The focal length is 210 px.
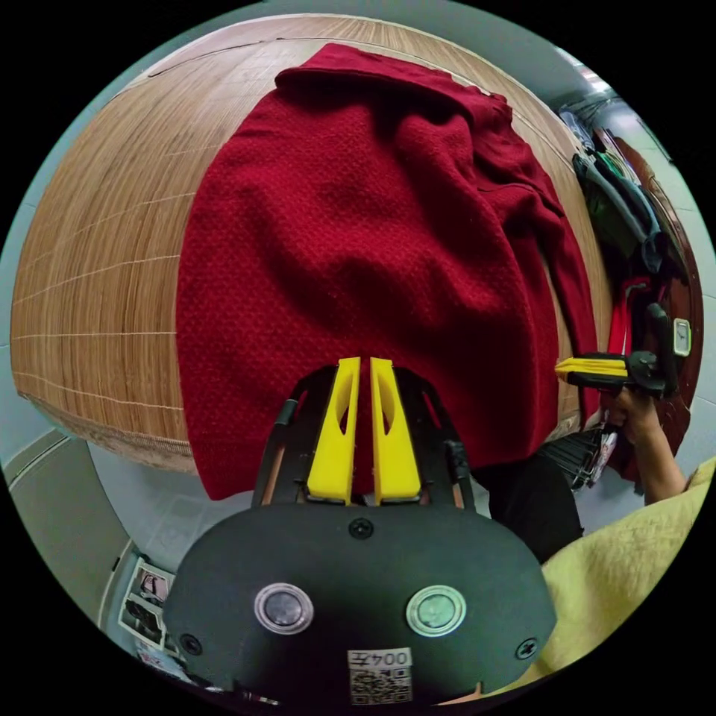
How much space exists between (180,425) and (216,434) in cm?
4.9

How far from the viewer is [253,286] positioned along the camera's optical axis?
0.135 metres

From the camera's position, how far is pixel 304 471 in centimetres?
6.5

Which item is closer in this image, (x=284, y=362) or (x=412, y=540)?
(x=412, y=540)

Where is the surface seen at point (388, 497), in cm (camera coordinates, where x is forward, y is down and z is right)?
(6.1, 4.3, 0.8)

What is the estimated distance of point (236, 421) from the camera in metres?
0.148

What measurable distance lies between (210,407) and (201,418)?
14 millimetres

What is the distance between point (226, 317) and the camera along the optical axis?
5.27 inches

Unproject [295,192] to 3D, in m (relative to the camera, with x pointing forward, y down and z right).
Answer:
(0.125, -0.134, -0.052)

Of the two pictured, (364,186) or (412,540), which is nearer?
(412,540)

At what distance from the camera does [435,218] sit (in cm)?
14.2

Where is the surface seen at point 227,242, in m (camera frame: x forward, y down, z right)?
(0.123, -0.092, -0.102)

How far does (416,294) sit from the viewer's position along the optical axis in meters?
0.144

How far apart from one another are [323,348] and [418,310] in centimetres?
7.5

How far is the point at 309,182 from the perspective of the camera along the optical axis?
12.7 cm

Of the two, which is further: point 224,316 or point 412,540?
point 224,316

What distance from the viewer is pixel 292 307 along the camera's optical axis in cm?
14.4

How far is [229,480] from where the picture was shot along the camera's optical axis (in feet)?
0.502

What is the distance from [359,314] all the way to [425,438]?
0.333 feet

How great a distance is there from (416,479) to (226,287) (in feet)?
0.549
